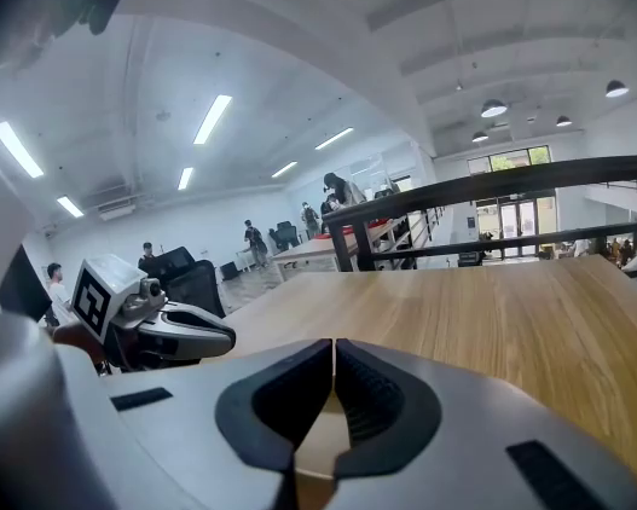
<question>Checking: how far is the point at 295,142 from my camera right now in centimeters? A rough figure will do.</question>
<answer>408</answer>
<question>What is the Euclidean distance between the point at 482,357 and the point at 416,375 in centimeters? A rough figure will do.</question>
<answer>27</answer>
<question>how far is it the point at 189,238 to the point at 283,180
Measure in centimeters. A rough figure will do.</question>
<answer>330</answer>
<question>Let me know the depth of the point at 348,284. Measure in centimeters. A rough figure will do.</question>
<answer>63</answer>
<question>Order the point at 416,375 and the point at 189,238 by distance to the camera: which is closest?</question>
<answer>point at 416,375</answer>
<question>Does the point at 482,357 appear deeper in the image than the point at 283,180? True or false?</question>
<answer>False</answer>
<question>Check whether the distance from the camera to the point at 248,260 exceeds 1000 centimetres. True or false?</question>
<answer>False</answer>
